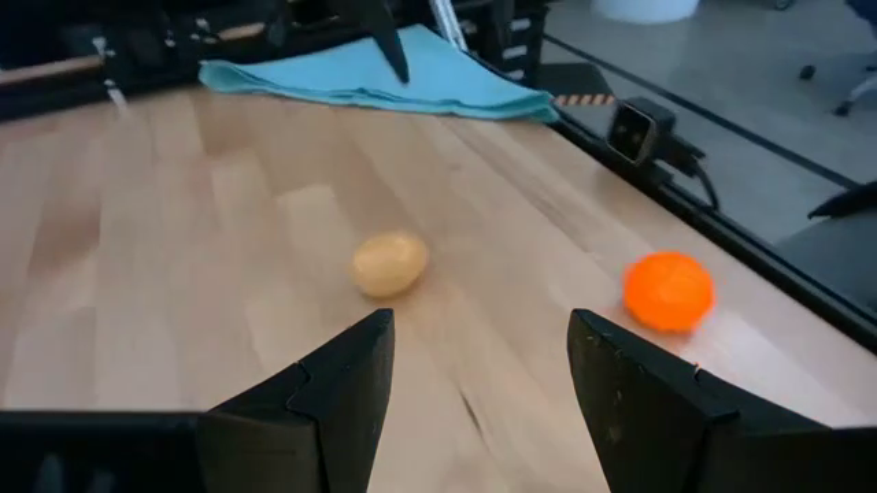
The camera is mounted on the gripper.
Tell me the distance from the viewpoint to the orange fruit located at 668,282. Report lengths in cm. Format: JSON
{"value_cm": 26.4}

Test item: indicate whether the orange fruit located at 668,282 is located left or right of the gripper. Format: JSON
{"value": "right"}

